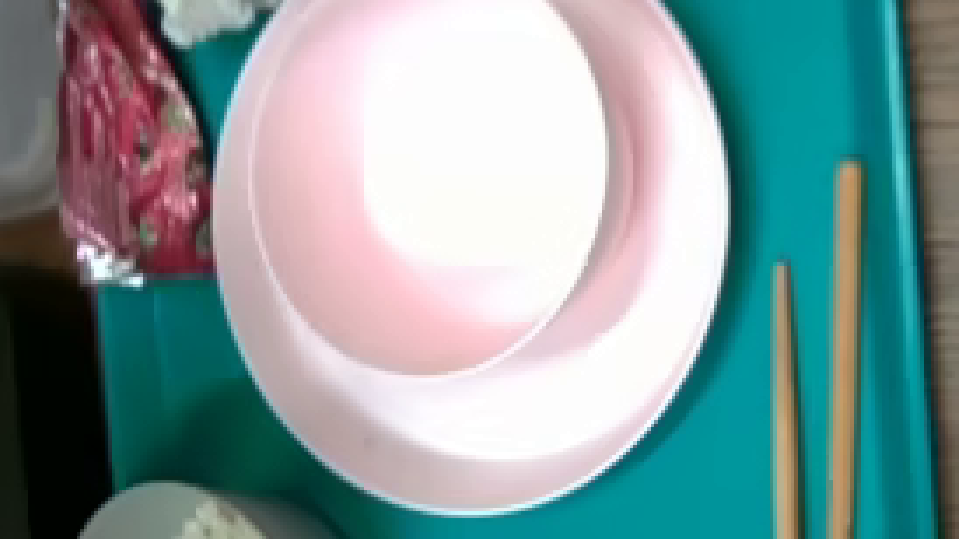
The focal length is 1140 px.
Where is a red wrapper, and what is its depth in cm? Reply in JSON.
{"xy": [134, 145], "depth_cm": 41.1}
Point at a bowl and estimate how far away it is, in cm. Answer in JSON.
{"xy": [428, 166], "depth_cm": 36.4}
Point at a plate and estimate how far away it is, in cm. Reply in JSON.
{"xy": [484, 442], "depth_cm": 36.4}
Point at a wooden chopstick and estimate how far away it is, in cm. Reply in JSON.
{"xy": [785, 341], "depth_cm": 32.2}
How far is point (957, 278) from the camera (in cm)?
30.6
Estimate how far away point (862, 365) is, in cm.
31.6
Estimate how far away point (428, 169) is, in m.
0.364
